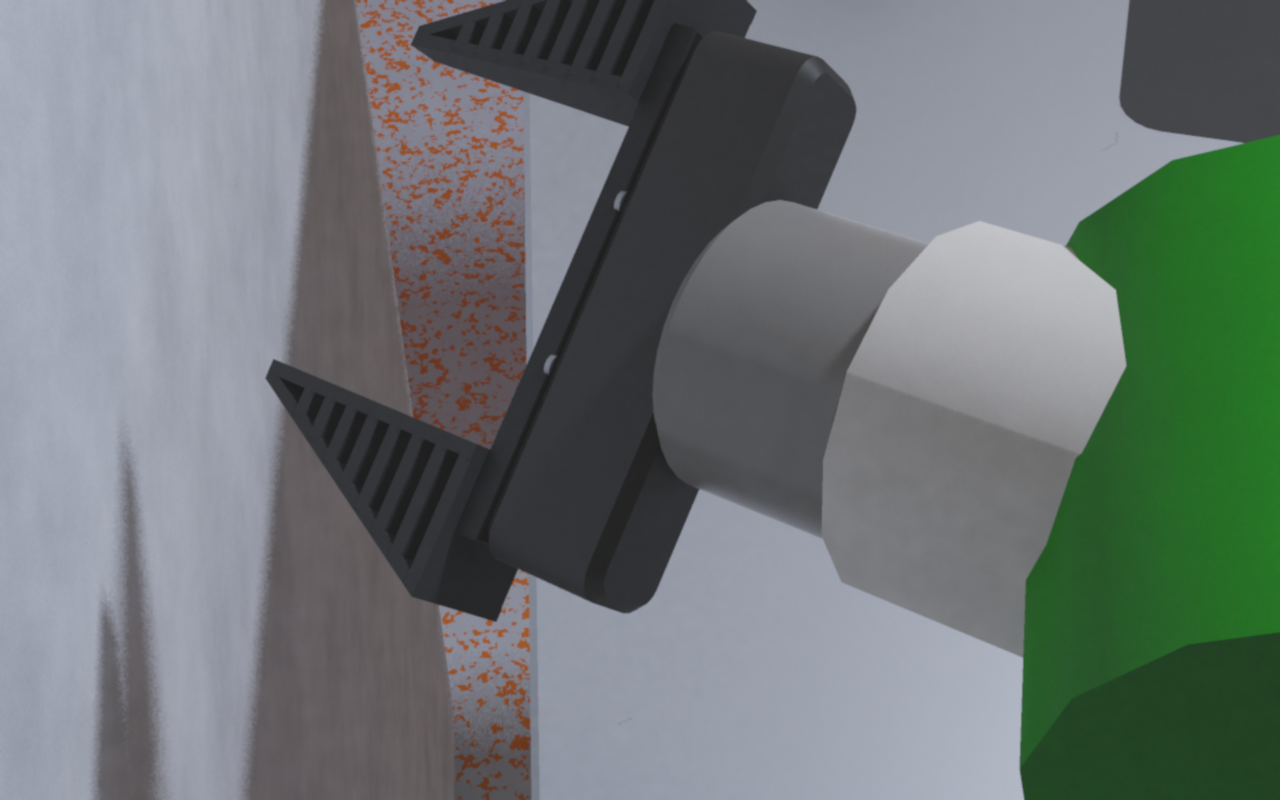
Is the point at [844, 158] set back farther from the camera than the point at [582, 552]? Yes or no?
yes
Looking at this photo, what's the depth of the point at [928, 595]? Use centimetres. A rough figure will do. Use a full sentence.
The image puts the point at [928, 595] at a depth of 33 cm.
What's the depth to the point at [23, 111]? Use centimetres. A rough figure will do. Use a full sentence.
Seen from the camera, the point at [23, 111] lies at a depth of 40 cm.
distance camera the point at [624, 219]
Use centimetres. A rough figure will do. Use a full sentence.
Looking through the camera, the point at [624, 219] is about 38 cm away.
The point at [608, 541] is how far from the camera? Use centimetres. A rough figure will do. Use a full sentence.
From where the picture was taken, the point at [608, 541] is about 36 cm away.
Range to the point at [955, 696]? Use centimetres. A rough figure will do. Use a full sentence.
The point at [955, 696] is at a depth of 48 cm.
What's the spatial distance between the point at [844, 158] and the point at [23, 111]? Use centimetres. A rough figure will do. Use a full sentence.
The segment joining the point at [844, 158] and the point at [23, 111] has a length of 28 cm.
